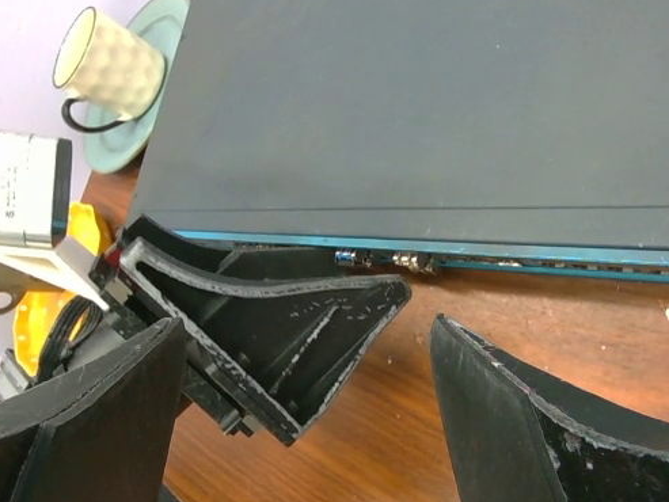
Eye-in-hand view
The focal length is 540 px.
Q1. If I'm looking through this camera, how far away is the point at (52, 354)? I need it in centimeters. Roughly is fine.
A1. about 24 cm

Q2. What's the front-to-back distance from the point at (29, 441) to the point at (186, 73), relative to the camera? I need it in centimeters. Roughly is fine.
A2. about 39 cm

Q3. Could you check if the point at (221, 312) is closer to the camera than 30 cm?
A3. yes

